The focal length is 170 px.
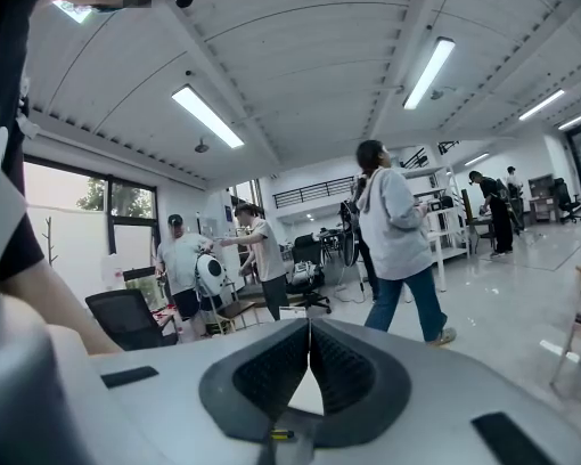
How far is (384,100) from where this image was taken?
6.364 feet

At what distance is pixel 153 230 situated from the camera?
9.317ft

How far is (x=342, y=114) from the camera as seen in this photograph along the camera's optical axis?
248.3 cm

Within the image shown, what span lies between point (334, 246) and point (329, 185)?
214.0 cm

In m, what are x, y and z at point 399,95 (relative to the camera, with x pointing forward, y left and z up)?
(1.941, -1.619, 2.145)

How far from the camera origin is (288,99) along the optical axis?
204.9 centimetres

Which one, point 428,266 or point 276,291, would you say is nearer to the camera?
point 428,266

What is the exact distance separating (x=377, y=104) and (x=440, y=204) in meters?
2.10

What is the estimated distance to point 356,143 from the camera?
3.28m

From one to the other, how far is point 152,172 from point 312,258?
3230mm

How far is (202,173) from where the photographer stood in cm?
366.2

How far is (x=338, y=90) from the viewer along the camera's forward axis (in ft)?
6.35

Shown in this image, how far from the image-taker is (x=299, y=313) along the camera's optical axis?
46.8cm

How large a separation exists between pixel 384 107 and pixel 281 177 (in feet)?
10.81

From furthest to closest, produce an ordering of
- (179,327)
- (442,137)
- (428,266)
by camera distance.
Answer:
(442,137) → (179,327) → (428,266)

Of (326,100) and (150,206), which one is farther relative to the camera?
(150,206)

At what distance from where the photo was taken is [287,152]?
3.53 meters

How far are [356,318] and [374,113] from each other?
10.399ft

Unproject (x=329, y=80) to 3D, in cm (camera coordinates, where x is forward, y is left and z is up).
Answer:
(175.3, -45.9, 195.0)

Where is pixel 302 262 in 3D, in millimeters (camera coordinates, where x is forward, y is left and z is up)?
(2357, -163, -420)

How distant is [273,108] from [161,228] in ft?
9.30

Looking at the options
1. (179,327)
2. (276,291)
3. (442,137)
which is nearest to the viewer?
(276,291)

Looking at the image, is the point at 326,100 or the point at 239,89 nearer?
the point at 239,89
